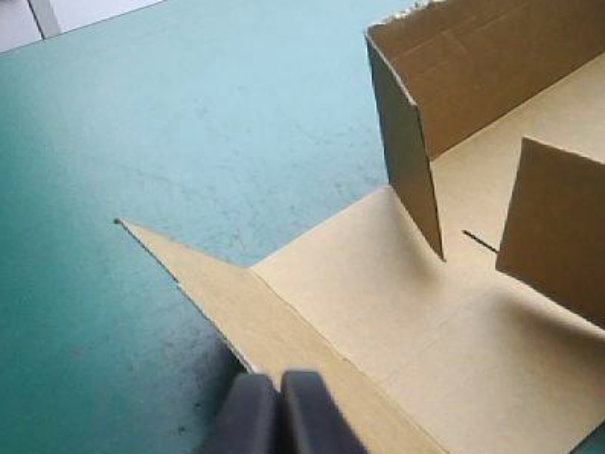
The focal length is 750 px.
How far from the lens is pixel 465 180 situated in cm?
44.5

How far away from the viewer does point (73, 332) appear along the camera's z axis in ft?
1.281

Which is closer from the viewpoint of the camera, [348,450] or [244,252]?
[348,450]

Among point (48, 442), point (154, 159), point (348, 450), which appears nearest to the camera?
point (348, 450)

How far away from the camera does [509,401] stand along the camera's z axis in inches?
13.36

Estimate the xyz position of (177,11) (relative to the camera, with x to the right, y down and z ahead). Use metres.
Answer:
(-0.111, -0.191, 0.665)

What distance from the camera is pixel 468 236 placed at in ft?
1.364

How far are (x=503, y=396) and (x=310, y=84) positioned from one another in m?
0.291

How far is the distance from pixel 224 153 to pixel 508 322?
0.219 metres

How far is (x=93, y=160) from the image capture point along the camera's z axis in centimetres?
50.5

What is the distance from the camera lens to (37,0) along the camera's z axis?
6.694ft

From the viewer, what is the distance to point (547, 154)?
1.010ft

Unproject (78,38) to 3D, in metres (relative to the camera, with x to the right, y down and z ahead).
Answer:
(-0.192, -0.162, 0.642)

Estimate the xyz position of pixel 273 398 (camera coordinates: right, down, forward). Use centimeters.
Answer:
(-0.4, 2.4, 10.5)

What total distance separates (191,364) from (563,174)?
0.629 feet

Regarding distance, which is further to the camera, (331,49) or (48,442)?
(331,49)

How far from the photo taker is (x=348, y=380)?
327 mm

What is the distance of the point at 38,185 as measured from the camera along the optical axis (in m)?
0.489

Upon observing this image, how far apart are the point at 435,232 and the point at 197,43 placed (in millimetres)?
316

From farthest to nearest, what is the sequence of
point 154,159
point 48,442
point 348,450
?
1. point 154,159
2. point 48,442
3. point 348,450

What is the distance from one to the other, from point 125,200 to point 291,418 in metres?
0.389

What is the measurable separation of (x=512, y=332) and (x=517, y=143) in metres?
0.140
